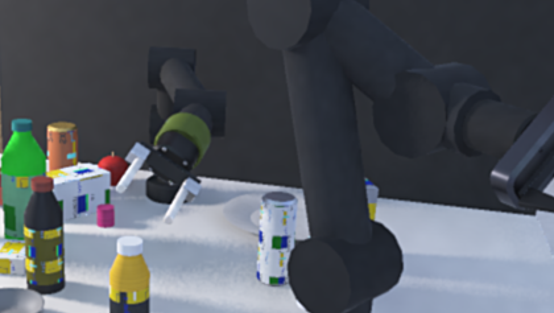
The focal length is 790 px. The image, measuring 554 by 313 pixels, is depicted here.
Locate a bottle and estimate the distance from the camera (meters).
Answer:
(44, 239), 1.070 meters

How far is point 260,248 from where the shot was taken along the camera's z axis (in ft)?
3.815

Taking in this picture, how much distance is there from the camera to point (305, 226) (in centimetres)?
139.9

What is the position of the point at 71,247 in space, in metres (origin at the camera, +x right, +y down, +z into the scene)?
(-0.328, 0.145, 1.254)

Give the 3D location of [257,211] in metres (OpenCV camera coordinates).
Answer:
(-0.035, 0.102, 1.453)

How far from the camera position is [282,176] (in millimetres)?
1676

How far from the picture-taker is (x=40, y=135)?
1742 mm

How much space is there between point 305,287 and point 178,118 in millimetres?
357

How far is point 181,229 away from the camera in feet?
4.459

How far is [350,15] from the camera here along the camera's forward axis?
865 mm

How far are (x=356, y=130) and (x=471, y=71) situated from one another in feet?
0.466

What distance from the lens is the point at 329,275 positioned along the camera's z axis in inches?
34.52

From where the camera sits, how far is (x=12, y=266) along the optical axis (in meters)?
1.143

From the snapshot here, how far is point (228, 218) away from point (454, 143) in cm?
62.7

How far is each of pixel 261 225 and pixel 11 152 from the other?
1.329 feet
